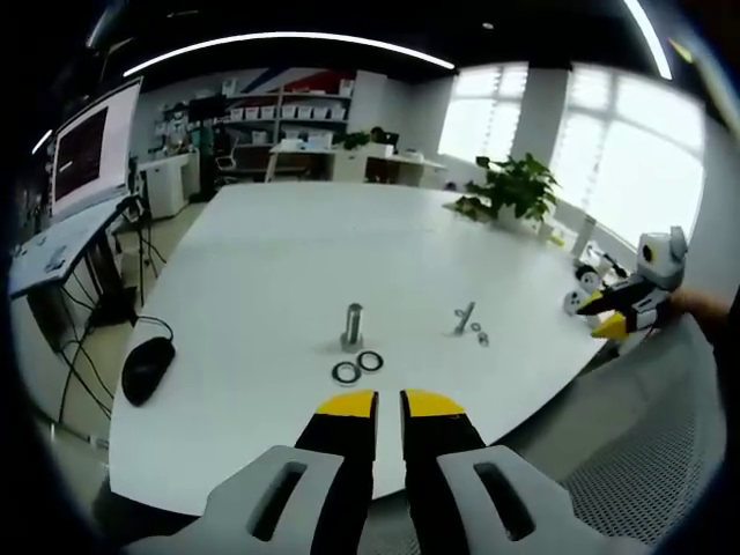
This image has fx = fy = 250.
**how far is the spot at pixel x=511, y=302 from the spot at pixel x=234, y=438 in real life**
Just about 546 millimeters.

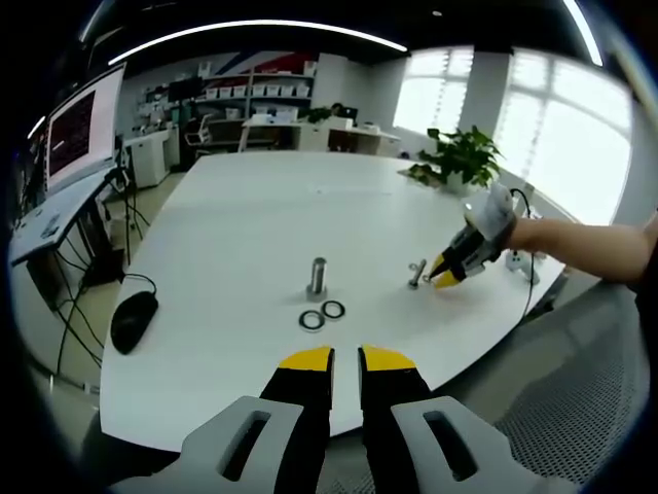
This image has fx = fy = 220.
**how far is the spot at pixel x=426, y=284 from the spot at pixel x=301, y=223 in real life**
Just about 295 millimeters.

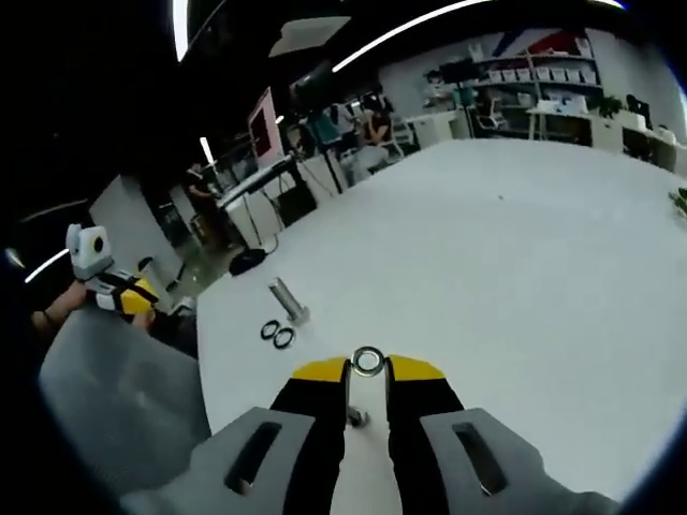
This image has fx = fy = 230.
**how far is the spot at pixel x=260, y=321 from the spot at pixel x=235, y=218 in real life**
Just about 1839 millimeters.

